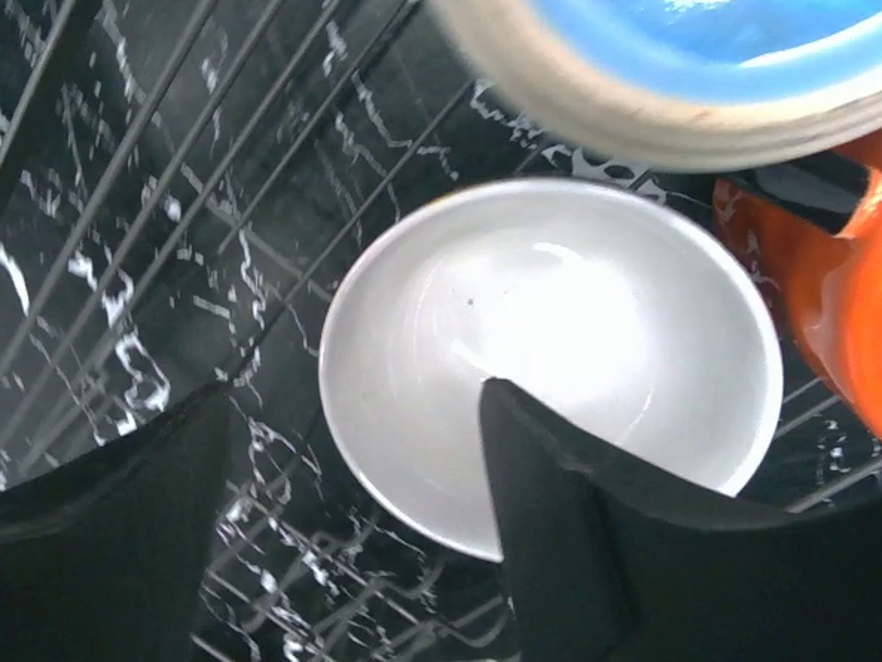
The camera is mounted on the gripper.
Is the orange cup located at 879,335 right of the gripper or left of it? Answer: Right
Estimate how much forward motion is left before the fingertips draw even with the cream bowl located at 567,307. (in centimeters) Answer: ~6.1cm
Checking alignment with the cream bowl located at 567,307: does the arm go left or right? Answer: Right
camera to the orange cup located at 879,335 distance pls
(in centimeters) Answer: ~11.8cm
